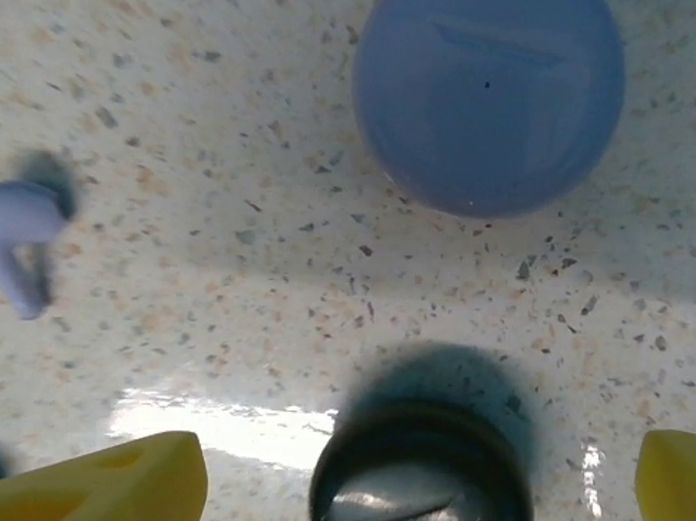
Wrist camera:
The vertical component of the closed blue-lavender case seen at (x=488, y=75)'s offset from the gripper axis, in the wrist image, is 6 centimetres up.
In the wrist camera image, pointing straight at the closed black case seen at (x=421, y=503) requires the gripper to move down.
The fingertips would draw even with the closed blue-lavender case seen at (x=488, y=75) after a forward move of 3 centimetres.
